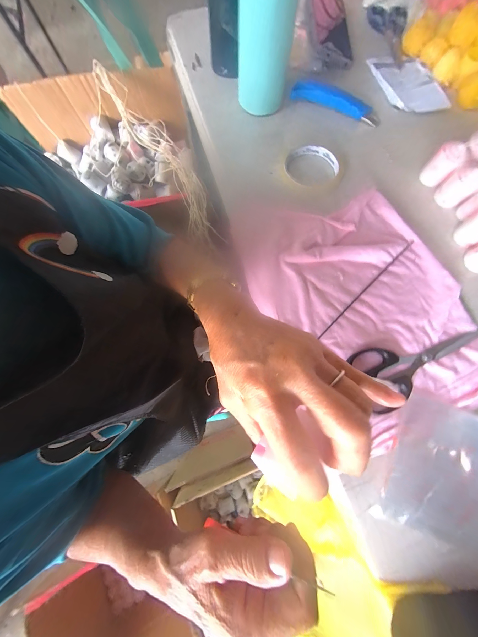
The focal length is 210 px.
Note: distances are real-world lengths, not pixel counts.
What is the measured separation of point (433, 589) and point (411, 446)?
12.1 cm

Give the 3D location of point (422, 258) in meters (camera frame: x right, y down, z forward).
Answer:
(0.237, -0.078, 0.265)

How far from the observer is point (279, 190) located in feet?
0.983

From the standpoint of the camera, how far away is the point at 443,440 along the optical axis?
21.8 centimetres

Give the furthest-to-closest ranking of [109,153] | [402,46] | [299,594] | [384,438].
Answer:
[109,153]
[402,46]
[384,438]
[299,594]

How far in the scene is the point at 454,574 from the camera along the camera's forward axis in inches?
7.70

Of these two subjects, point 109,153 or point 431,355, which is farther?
point 109,153

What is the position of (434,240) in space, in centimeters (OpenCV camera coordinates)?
(28.0, -11.2, 29.4)

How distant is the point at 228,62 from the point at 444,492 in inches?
25.80

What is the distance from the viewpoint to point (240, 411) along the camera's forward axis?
0.496 ft

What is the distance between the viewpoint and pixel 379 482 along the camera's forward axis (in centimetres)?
21.1

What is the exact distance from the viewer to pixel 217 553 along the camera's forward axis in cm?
14.2

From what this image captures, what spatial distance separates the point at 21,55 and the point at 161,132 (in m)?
2.331

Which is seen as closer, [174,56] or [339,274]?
[339,274]

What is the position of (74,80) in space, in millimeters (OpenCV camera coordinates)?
(-343, -496, 427)

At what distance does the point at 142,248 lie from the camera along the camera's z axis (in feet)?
0.780

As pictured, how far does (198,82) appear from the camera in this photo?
0.358 m

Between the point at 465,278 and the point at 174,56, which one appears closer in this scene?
the point at 465,278

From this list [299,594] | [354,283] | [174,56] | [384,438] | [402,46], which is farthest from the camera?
[174,56]

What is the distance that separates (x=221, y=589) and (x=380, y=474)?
177 mm

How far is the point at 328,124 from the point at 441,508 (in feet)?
1.708

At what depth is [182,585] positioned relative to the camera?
144 millimetres

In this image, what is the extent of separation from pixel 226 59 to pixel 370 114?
0.254 m
